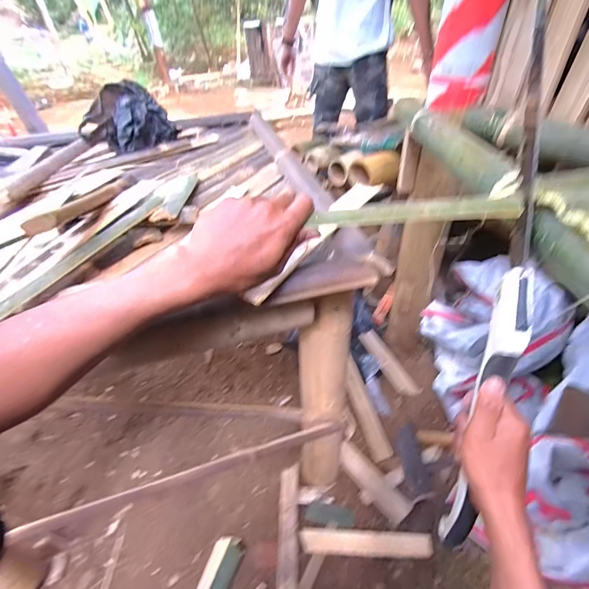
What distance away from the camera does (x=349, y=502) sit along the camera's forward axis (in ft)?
2.564

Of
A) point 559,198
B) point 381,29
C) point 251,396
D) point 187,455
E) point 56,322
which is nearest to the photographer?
point 56,322

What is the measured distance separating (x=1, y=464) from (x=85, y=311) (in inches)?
38.44

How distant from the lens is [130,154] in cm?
72.1

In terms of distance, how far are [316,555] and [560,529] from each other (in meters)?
0.507

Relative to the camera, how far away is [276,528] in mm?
757

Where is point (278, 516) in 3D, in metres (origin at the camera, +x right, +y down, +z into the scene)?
(-0.037, 0.517, 0.771)

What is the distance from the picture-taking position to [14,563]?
701mm

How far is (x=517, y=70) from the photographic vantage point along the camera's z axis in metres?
0.624

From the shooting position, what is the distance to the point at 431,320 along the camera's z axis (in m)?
0.884

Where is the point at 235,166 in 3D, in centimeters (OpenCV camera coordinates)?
(-12.6, -27.4, 71.3)

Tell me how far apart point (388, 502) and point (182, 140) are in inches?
39.19

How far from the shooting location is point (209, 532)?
0.760m

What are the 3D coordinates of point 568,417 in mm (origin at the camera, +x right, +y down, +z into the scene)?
(589, 265, 714)

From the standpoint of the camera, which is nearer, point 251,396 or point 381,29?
point 251,396

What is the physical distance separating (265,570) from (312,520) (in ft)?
0.441

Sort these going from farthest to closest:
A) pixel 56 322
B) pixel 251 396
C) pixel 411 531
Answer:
pixel 251 396
pixel 411 531
pixel 56 322

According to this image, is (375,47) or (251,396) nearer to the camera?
(251,396)

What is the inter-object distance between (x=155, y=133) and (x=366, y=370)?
0.850 m

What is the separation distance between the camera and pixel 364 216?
324 mm

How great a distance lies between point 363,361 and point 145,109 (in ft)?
2.872

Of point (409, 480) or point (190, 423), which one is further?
point (190, 423)

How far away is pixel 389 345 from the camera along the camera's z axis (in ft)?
3.639
